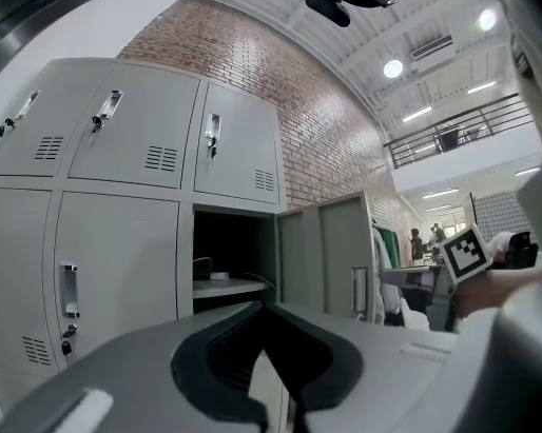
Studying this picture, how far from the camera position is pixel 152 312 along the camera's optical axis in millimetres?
231

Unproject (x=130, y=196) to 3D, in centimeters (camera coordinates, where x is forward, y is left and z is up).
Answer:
(25.1, 28.3, 4.6)

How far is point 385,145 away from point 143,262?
12.924 ft

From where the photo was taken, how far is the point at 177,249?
29.0 cm

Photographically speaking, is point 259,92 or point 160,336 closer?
point 160,336

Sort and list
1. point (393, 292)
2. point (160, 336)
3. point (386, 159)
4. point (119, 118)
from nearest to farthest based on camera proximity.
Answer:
1. point (160, 336)
2. point (119, 118)
3. point (393, 292)
4. point (386, 159)

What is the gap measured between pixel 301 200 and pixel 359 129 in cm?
195.3

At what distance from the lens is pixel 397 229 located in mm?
2373

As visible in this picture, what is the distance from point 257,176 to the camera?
45.7 centimetres

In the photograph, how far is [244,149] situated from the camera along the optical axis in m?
0.451

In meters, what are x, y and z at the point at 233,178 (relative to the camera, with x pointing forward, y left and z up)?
(0.407, 0.097, 0.101)

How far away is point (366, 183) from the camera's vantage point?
73.33 inches

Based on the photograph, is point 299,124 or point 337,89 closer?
point 299,124

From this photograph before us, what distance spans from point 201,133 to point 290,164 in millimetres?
843

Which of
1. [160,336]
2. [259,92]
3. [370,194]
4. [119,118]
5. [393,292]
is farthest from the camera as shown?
[370,194]

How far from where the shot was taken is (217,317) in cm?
7.3

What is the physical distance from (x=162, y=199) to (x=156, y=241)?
0.091m

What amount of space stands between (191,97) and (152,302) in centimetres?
55.7

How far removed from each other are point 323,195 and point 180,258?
1.217m

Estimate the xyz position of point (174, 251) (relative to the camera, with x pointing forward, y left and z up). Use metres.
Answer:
(0.285, 0.197, -0.070)

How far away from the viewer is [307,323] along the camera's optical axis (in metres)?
0.071

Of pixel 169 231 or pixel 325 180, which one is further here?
pixel 325 180

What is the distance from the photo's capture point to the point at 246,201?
16.29 inches
